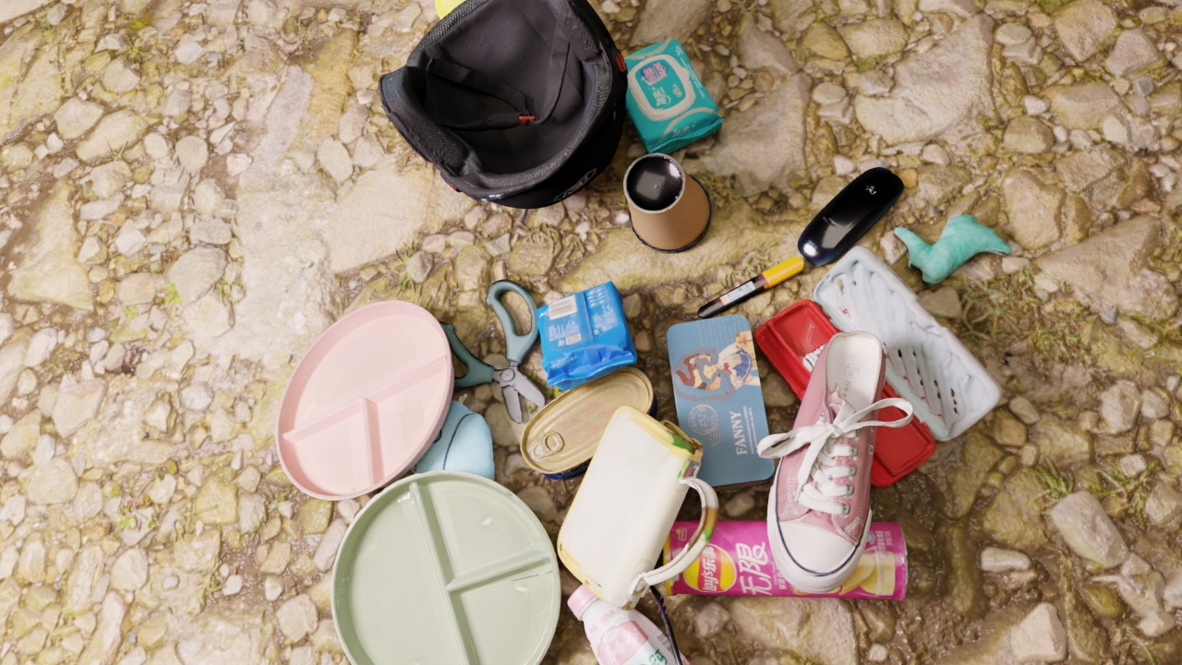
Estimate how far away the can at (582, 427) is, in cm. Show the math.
Edges: (530, 467), (641, 371)
Real size ≈ 15.1 cm
Size in pixels = √((641 − 530)² + (467 − 371)²) = 147 px
Focal length ≈ 850 px
Distance from the camera = focal length × real size / size in pixels = 850 × 15.1 / 147 = 87.3 cm
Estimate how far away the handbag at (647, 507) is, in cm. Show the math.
Edges: (678, 427), (600, 599)
Real size ≈ 16.9 cm
Size in pixels = √((678 − 600)² + (599 − 427)²) = 189 px
Distance from the camera = focal length × real size / size in pixels = 850 × 16.9 / 189 = 76.0 cm
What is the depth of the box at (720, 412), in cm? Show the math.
Edges: (705, 319), (733, 486)
Real size ≈ 16.8 cm
Size in pixels = √((733 − 705)² + (486 − 319)²) = 169 px
Distance from the camera = focal length × real size / size in pixels = 850 × 16.8 / 169 = 84.5 cm
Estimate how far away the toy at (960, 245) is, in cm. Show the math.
Edges: (909, 265), (994, 230)
Real size ≈ 9.4 cm
Size in pixels = √((994 − 909)² + (265 − 230)²) = 92 px
Distance from the camera = focal length × real size / size in pixels = 850 × 9.4 / 92 = 86.8 cm
